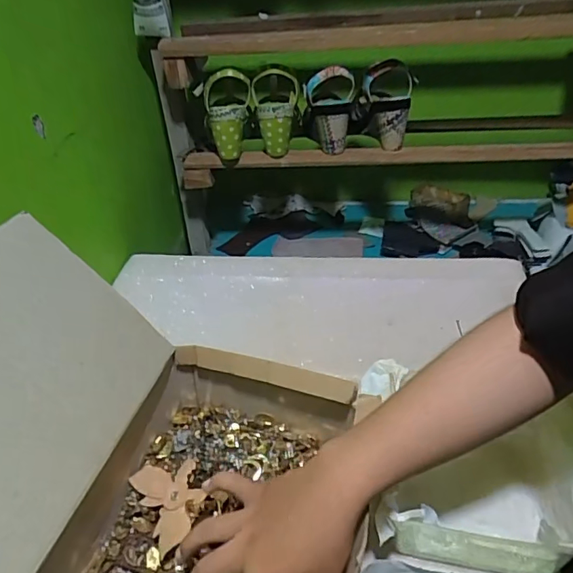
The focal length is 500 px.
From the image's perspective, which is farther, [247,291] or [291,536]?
[247,291]

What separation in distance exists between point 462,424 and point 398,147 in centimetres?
59.5

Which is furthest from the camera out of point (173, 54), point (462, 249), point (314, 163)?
point (462, 249)

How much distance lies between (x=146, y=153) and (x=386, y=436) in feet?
2.57

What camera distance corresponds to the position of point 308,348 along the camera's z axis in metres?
0.66

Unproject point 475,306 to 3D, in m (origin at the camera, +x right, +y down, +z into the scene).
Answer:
(0.255, 0.026, 0.683)

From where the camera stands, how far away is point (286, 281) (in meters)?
0.74

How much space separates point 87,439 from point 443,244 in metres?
0.83

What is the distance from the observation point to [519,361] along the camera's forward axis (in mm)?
354

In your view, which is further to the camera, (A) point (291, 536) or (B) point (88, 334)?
(B) point (88, 334)

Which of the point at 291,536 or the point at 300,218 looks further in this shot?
the point at 300,218

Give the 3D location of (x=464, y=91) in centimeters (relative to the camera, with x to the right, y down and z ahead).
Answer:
(36.8, -40.2, 102.3)

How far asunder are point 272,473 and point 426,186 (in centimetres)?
89.6

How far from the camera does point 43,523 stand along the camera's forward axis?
13.51 inches

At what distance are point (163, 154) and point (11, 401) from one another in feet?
2.27

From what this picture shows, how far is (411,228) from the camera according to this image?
3.539 ft

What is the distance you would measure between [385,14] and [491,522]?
29.06 inches

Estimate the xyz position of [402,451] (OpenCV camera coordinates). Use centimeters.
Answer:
(7.8, 11.1, 34.3)

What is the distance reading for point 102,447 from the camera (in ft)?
1.29

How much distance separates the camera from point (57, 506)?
1.158 ft

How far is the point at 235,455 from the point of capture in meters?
0.47

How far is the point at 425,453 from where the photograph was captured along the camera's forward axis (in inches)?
13.62

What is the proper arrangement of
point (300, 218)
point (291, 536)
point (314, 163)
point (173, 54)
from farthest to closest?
point (300, 218) → point (314, 163) → point (173, 54) → point (291, 536)
